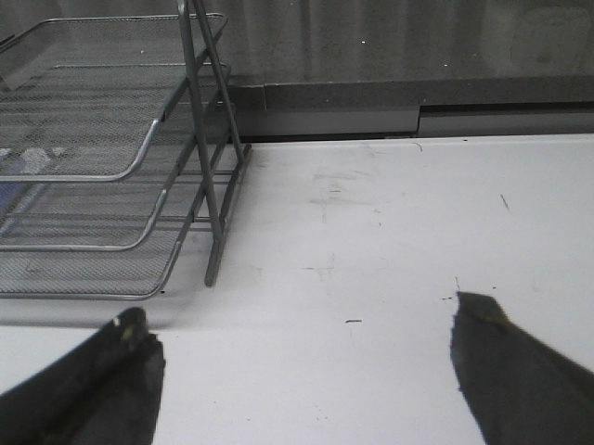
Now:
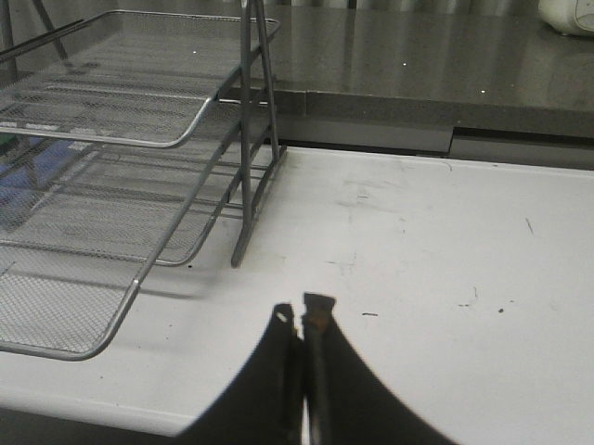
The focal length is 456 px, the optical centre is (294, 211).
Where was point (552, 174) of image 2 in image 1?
[523, 143]
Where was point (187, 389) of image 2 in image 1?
[173, 431]
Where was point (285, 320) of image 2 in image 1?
on the gripper
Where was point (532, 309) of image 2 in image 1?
[515, 294]
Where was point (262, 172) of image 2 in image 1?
[228, 177]
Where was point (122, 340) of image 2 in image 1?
hidden
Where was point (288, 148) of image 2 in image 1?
[253, 146]
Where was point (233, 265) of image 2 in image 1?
[208, 285]
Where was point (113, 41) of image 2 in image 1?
[50, 54]
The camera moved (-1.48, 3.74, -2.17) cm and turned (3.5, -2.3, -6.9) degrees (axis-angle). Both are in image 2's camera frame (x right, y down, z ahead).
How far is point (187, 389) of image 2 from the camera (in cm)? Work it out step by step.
In image 1: (173, 431)
Lens distortion: small
Without the rotation = (173, 431) rotated by (-3.5, 2.3, 6.9) degrees = (161, 448)
Parallax in y = 448 - 389 = 59 px
Pixels from centre = 448 - 211 = 237 px
Depth = (focal length * move down - pixels from centre * move ahead) / parallax = (456 * 3.74 - 237 * (-2.17)) / 59 = (1705.44 - (-514.29)) / 59 = 2219.73 / 59 = 37.6 cm
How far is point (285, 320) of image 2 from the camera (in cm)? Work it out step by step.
In image 1: it moves with the camera, so can't triangulate
Depth by eye: about 10.1 cm
